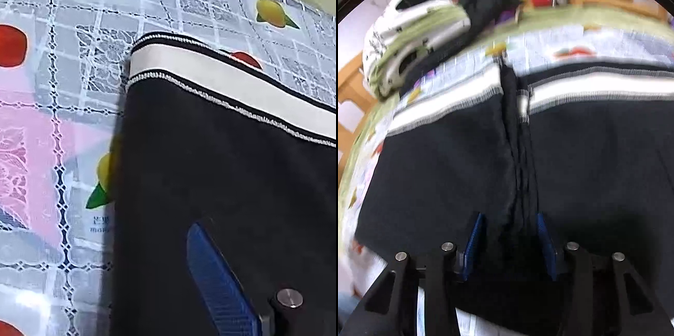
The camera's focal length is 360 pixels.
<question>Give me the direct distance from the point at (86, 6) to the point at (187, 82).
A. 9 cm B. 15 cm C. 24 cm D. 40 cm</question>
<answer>B</answer>
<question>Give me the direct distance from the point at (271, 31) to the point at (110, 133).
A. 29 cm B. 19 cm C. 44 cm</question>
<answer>A</answer>
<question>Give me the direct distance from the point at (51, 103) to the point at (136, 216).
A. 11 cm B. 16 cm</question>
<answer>A</answer>
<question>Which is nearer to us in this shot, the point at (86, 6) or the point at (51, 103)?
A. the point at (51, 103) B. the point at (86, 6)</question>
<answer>A</answer>
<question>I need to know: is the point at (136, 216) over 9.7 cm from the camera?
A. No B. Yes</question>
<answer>B</answer>
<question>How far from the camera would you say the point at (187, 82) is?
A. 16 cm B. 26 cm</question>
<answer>B</answer>
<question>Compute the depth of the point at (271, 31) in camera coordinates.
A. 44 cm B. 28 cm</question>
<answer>A</answer>
